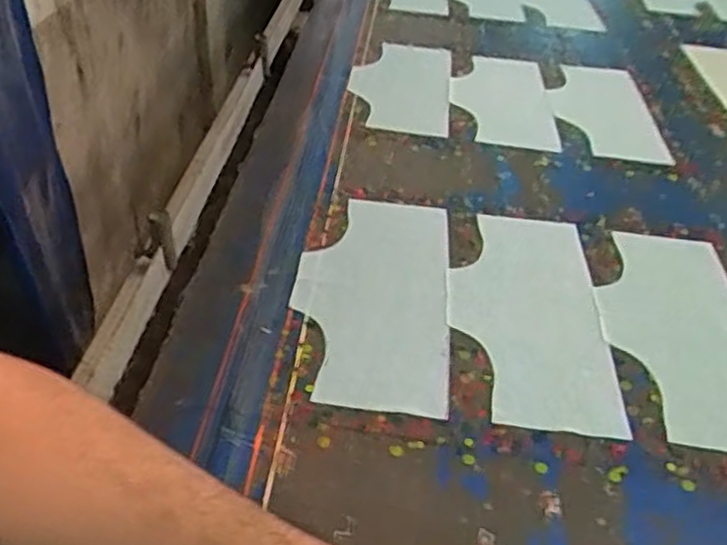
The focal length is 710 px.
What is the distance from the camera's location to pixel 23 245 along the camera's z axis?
1.04 metres

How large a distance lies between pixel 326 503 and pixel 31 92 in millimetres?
886

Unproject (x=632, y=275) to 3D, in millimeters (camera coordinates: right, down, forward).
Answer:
(296, 3, 776)

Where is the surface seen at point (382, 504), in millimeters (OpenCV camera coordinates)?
(14, 170, 518)

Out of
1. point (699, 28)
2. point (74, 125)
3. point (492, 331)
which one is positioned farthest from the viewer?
point (699, 28)

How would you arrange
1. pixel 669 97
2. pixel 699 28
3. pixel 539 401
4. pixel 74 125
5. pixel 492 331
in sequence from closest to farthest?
1. pixel 539 401
2. pixel 492 331
3. pixel 669 97
4. pixel 74 125
5. pixel 699 28

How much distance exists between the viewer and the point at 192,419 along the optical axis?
0.56m

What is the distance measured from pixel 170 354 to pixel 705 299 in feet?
1.82

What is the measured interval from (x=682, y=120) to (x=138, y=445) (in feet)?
3.57

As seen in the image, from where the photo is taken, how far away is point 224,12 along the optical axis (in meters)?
2.06

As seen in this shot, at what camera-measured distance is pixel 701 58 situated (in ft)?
4.93

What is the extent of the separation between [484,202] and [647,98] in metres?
0.52

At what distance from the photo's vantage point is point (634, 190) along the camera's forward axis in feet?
3.02

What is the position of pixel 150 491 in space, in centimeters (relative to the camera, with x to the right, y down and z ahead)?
(-11.3, 11.7, 37.5)

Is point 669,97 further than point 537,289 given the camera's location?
Yes

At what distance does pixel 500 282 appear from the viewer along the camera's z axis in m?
0.73

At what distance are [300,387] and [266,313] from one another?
3.85 inches

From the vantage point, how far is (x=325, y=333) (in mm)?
650

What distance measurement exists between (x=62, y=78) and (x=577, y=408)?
3.880 ft

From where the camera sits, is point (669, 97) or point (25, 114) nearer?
point (25, 114)

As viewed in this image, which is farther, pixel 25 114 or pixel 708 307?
pixel 25 114

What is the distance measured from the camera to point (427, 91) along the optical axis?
3.939ft

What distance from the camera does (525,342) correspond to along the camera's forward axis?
667 millimetres
